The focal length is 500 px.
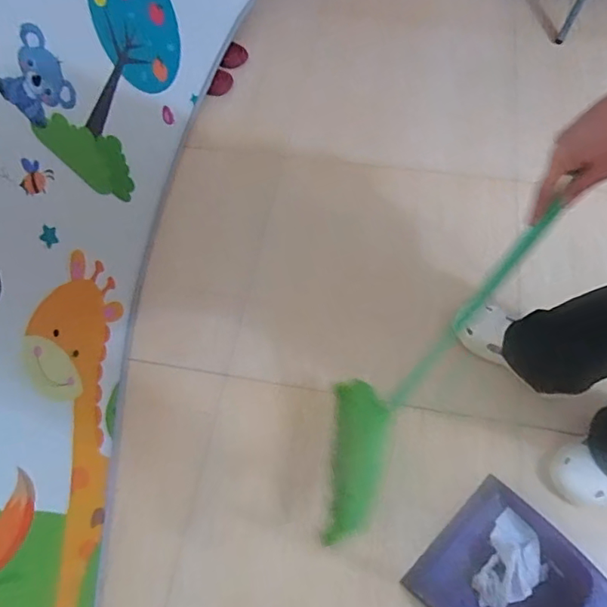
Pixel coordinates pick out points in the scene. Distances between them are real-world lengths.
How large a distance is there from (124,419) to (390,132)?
1.206m

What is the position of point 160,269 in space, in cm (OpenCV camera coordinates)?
(-34.4, -8.6, 121.5)

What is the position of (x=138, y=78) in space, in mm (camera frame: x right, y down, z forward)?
(-402, -551, 1183)

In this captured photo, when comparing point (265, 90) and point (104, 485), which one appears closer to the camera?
point (104, 485)

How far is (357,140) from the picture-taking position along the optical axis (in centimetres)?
162.3

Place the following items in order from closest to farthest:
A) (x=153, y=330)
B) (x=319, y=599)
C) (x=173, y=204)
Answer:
(x=319, y=599) < (x=153, y=330) < (x=173, y=204)

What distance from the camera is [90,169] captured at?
3.395ft

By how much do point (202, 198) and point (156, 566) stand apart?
0.809 m

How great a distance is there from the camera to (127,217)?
1147 mm

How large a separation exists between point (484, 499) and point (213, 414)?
542mm

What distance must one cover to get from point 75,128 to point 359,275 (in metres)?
0.717

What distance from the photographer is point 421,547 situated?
36.57 inches

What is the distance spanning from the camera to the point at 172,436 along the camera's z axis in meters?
1.045

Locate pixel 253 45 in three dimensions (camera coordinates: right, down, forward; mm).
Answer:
(-160, -826, 1540)

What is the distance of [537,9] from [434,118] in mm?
474

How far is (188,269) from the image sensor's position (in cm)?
123.6

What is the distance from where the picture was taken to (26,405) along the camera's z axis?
0.849 metres

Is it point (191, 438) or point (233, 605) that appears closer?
point (233, 605)

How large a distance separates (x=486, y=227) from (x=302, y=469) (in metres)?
0.724

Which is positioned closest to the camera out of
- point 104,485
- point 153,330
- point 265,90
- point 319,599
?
point 319,599

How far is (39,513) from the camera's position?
2.788 feet

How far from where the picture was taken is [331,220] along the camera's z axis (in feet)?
4.321
